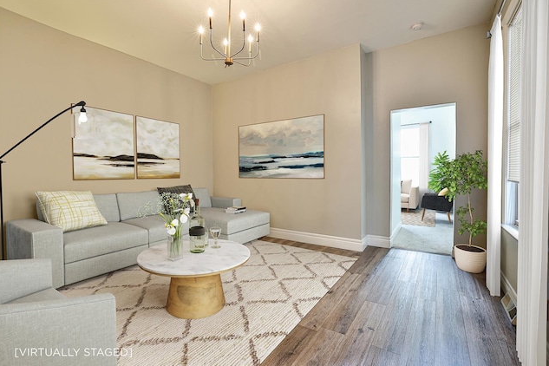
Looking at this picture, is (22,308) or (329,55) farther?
(329,55)

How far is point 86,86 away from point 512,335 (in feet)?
16.6

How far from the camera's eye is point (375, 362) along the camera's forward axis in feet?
5.17

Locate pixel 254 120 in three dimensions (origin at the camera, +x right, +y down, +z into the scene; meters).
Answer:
(-0.36, -1.12, 4.68)

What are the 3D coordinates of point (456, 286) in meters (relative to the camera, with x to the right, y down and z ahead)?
(1.81, 1.03, 2.58)

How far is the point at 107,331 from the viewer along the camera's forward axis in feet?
3.81

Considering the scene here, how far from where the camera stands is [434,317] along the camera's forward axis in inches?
80.7

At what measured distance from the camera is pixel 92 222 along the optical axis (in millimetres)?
2993

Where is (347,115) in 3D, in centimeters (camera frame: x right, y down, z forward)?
(105, -97, 377)

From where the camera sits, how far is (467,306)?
2.21 meters

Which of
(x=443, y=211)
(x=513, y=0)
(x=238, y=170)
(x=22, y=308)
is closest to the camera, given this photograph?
(x=22, y=308)

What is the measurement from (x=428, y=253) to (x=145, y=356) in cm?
352

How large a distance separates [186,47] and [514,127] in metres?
3.92

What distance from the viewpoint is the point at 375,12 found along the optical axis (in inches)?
114

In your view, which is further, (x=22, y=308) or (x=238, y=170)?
(x=238, y=170)

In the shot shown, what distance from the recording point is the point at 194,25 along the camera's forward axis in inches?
122

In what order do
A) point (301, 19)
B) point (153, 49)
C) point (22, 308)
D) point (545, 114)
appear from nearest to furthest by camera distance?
point (22, 308) < point (545, 114) < point (301, 19) < point (153, 49)

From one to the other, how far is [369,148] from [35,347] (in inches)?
155

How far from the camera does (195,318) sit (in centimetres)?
202

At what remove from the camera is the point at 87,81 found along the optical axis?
348cm

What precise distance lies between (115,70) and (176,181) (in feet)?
6.25

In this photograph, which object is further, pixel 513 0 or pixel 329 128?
pixel 329 128

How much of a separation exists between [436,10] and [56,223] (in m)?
4.69
